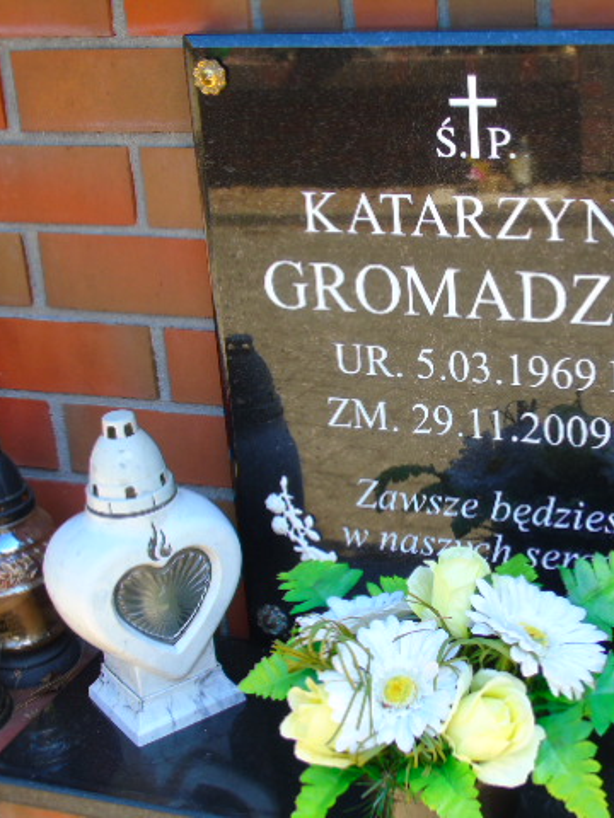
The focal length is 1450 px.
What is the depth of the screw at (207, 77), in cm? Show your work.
Edges: (209, 58), (209, 95)
True size ~ 2.8 cm
Apparent size = 95 - 58 = 37 px
Distance from the camera = focal length * true size / apparent size = 1450 * 2.8 / 37 = 109.7 cm
